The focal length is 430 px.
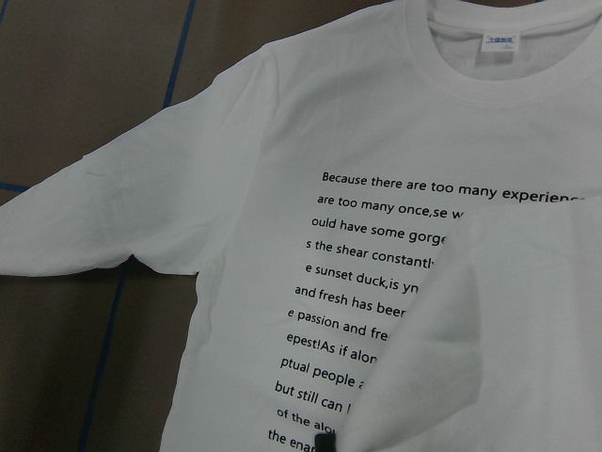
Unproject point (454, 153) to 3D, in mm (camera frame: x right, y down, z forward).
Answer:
(136, -64, 388)

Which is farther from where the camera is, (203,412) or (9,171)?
(9,171)

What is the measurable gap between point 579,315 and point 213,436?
33.3 centimetres

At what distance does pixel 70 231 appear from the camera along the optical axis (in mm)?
552

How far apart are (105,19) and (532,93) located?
56.1 centimetres

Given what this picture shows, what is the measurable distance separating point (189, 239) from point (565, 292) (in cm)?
35.4

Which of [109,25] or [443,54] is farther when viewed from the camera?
[109,25]

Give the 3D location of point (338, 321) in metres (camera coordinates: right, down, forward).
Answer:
(0.033, 0.088, 0.395)

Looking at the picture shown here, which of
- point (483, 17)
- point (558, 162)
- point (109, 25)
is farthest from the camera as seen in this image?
point (109, 25)

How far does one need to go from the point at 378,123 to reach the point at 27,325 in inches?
19.51

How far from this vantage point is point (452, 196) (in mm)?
380

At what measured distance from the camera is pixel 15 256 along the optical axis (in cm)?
57.2

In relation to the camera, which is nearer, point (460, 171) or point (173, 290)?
point (460, 171)

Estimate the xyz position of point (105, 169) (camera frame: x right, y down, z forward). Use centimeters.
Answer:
(-24.8, -6.9, 55.0)

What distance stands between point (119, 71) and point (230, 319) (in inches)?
14.68

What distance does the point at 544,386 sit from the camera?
0.27 m

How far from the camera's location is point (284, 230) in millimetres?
437

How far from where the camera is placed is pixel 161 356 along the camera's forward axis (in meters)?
0.47

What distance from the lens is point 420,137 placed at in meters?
0.40

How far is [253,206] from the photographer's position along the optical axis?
456mm

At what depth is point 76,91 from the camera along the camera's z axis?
0.60 metres

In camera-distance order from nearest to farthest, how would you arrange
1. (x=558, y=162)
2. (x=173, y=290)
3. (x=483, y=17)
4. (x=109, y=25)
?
(x=558, y=162)
(x=483, y=17)
(x=173, y=290)
(x=109, y=25)

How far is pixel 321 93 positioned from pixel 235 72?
0.374 feet
